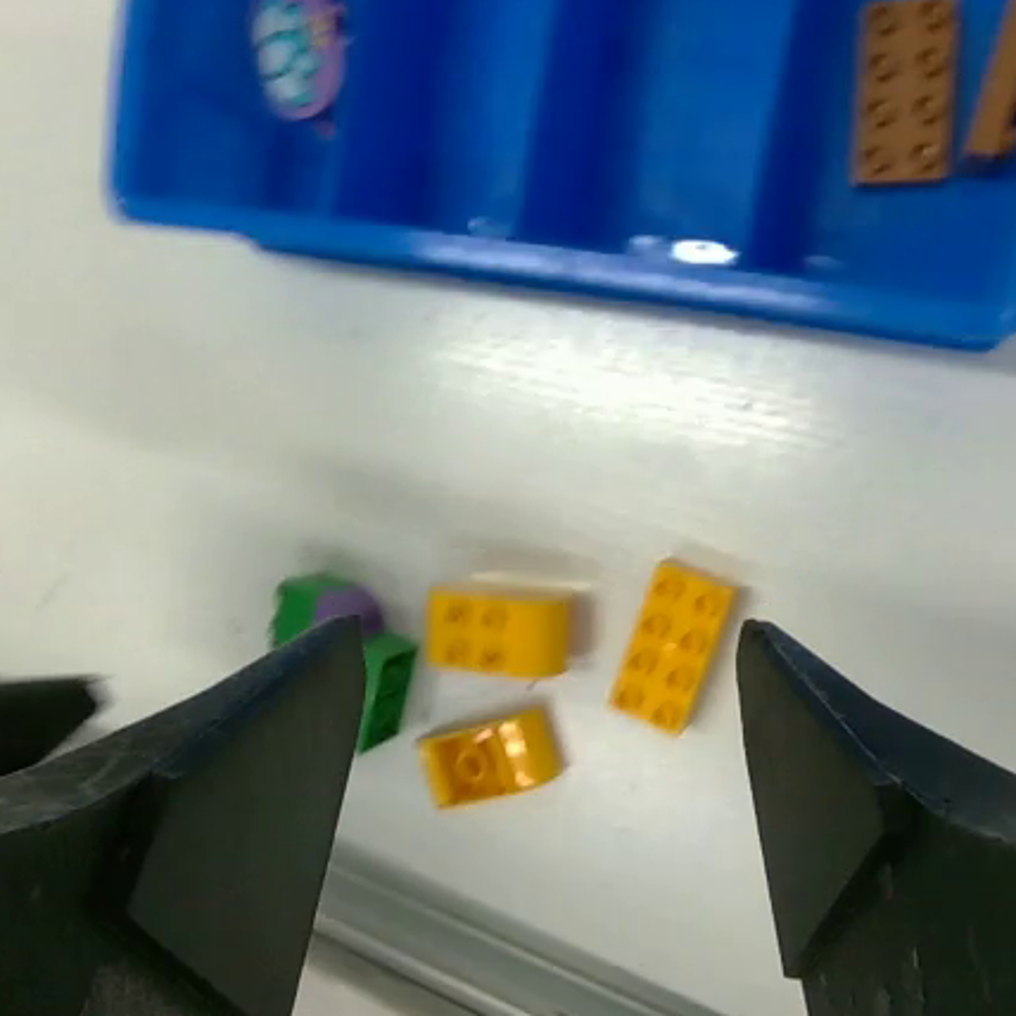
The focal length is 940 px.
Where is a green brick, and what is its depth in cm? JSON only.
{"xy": [385, 653], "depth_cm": 40.7}
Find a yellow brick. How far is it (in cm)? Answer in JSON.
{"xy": [687, 606], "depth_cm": 36.2}
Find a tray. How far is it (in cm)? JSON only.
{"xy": [606, 127], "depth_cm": 37.1}
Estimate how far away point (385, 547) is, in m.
0.432
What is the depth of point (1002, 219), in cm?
32.6
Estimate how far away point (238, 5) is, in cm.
39.3
